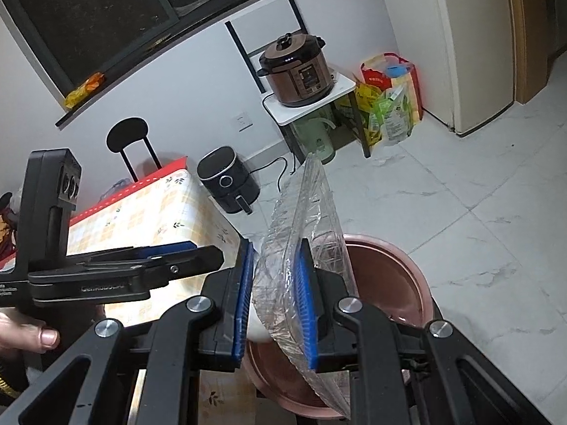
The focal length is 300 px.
### Was the camera aimed too far left to have the fridge at (451,12) centred?
Yes.

### To tow the fridge at (451,12) toward the nearer side edge of the picture, do you pull it right?
Yes.

